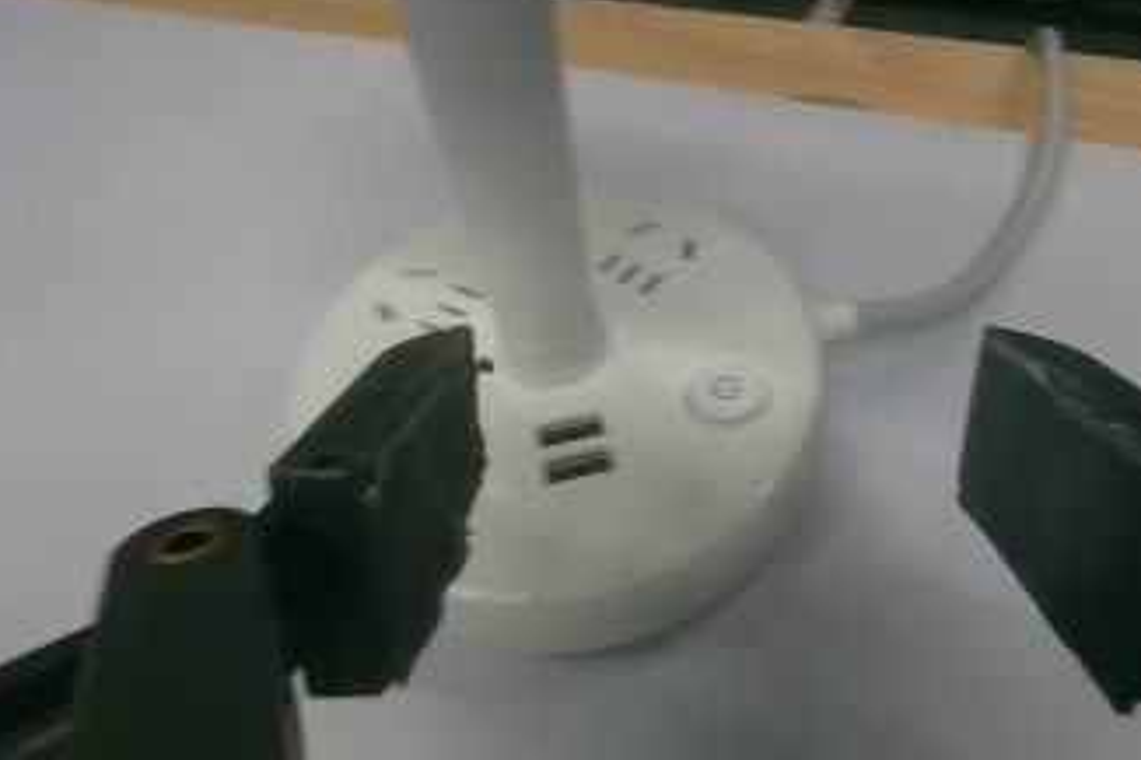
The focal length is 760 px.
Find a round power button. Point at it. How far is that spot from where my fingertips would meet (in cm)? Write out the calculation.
Where the fingertips would meet: at (706, 383), depth: about 11.2 cm
Round power button: at (719, 394), depth: about 15.7 cm
Forward = object depth - fingertip depth = 15.7 - 11.2 = 4.5 cm
Right of the fingertips: about 0.6 cm
Down from the fingertips: about 0.5 cm
Straight-line distance = sqrt(forward^2 + right^2 + down^2) = sqrt(4.5^2 + 0.6^2 + 0.5^2) = 4.6 cm
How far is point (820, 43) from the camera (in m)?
0.35
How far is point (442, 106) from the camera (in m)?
0.12
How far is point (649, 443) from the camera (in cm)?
15.0
